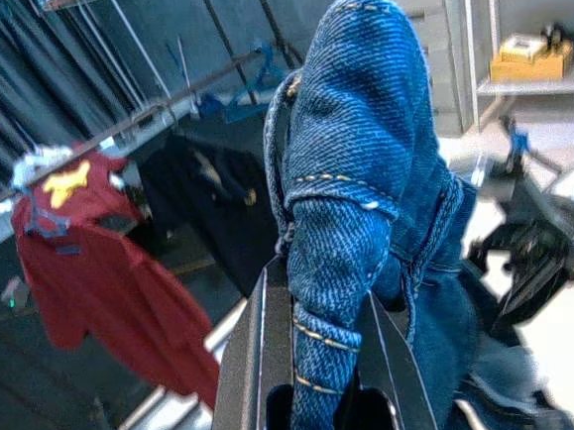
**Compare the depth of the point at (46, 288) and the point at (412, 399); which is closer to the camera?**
The point at (412, 399).

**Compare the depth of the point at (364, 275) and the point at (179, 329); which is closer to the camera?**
The point at (364, 275).

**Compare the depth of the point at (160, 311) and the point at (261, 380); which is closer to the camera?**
The point at (261, 380).

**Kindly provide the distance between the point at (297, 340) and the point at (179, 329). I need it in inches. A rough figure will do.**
31 inches.

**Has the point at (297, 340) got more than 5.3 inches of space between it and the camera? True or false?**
False.

